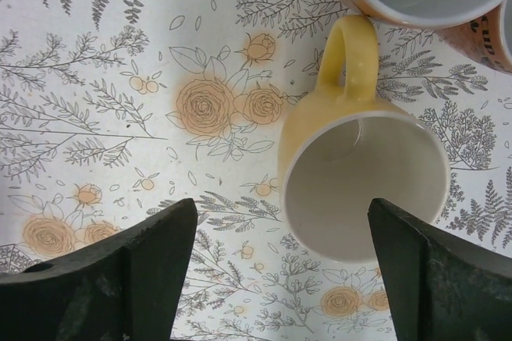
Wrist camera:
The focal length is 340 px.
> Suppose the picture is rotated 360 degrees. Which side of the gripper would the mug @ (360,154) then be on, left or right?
right
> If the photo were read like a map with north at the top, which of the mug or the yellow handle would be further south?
the mug
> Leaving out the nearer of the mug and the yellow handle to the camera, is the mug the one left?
yes
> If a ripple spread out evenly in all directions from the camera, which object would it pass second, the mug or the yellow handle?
the mug
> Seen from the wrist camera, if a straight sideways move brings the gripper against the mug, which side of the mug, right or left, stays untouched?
right
